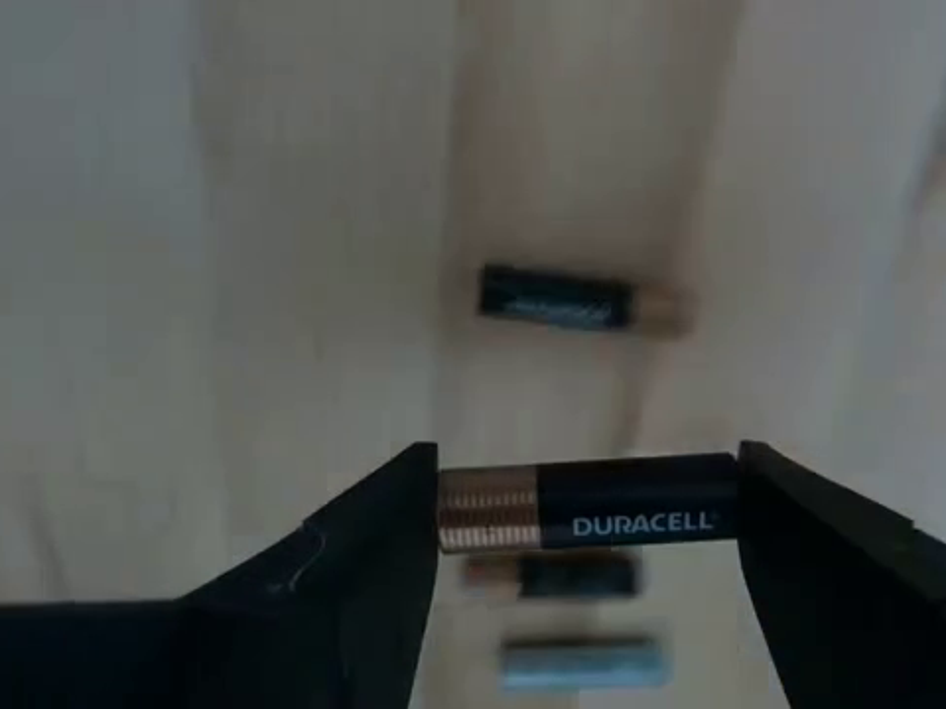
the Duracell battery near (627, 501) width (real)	0.012 meters
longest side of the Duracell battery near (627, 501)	0.043 meters
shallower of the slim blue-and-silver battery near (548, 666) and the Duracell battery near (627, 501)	the Duracell battery
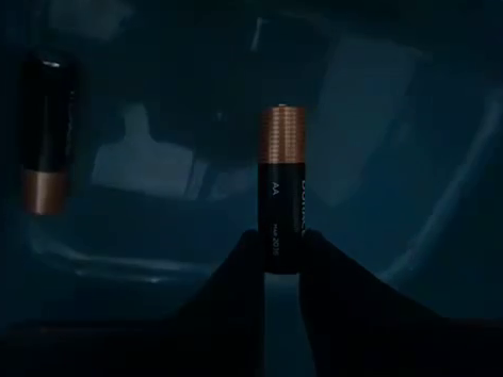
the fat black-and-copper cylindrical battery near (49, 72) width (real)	0.016 meters
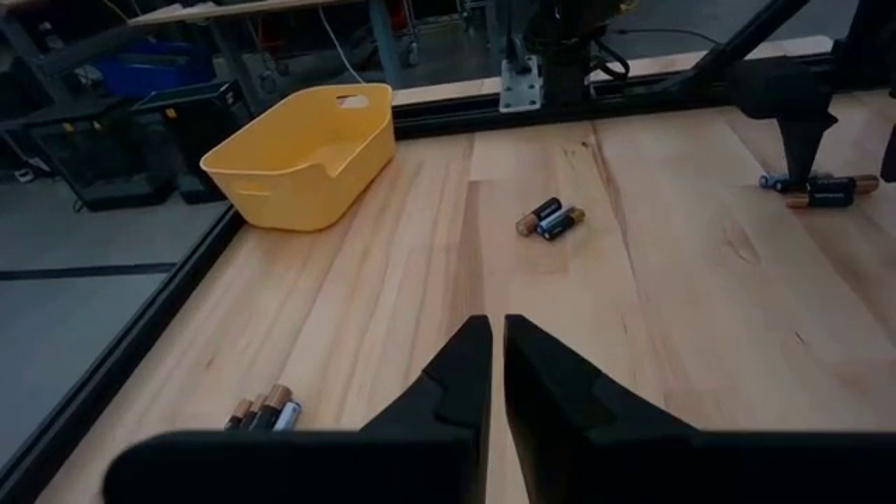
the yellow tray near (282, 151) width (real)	0.216 meters
